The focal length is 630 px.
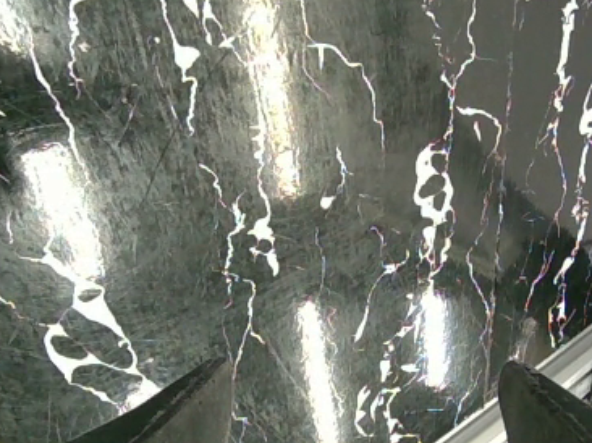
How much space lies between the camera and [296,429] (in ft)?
0.98

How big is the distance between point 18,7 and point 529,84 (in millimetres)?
230

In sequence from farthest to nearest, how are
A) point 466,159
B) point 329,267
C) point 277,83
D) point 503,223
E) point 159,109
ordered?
1. point 503,223
2. point 466,159
3. point 329,267
4. point 277,83
5. point 159,109

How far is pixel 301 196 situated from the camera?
252 mm

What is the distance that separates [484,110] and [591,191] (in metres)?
0.14

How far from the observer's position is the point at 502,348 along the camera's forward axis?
1.280 ft

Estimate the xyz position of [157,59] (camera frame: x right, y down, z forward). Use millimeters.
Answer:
(-41, -48, 203)

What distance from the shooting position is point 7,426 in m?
0.21

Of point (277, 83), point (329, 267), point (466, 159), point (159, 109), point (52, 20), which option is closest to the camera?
point (52, 20)

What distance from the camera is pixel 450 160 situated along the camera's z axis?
29.6 cm

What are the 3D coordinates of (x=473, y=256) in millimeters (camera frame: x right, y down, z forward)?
(96, 19, 334)

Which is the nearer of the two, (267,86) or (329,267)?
(267,86)

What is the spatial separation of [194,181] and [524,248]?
0.727 feet

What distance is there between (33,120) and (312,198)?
105mm

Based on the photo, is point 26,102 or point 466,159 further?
point 466,159

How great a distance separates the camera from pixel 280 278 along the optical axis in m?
0.26

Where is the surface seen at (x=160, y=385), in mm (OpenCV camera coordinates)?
(-51, 63, 244)

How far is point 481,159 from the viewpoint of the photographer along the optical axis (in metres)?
0.31

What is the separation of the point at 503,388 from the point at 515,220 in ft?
0.74

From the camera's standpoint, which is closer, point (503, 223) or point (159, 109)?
point (159, 109)

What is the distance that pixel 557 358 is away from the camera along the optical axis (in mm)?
445

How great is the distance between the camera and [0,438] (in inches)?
8.44

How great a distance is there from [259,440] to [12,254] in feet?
0.47
